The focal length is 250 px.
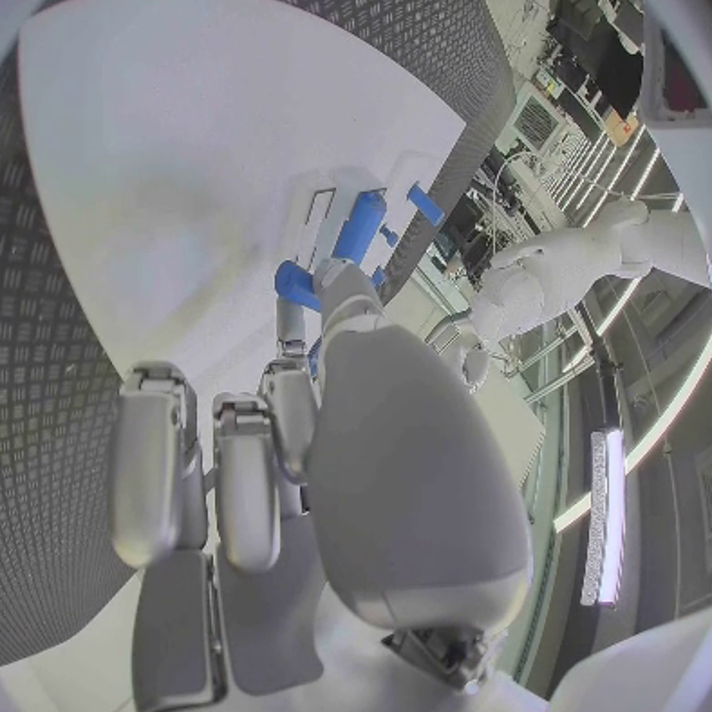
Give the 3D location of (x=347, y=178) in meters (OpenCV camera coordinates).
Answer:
(-0.004, -0.092, 0.142)

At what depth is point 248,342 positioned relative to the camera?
0.189 meters

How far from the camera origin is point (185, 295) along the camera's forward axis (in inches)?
3.99

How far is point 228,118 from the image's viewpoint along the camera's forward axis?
6.6 cm

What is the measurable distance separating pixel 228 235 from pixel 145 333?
5.7cm

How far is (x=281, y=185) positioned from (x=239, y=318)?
81 mm

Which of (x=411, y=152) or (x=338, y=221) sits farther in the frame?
(x=411, y=152)

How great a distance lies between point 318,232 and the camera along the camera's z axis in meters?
0.147

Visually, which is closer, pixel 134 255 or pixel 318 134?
pixel 134 255

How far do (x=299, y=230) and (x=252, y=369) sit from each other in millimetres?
138

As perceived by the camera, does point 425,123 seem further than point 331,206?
Yes

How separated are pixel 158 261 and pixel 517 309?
41.3 cm

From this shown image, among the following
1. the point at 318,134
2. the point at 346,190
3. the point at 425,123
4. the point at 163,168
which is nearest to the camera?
the point at 163,168

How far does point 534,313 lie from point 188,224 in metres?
0.420

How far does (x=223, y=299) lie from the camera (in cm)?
12.9

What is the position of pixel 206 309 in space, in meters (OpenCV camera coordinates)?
(-0.084, -0.022, 0.122)

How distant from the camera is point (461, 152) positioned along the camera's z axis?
0.328 metres

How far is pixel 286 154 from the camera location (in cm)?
10.0

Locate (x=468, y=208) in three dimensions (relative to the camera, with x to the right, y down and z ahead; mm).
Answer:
(809, -836, 1521)

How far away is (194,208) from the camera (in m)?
0.079

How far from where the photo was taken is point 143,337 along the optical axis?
91 millimetres

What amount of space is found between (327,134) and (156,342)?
12.7 cm

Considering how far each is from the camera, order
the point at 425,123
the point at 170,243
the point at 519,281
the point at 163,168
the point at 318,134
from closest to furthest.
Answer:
the point at 163,168
the point at 170,243
the point at 318,134
the point at 425,123
the point at 519,281
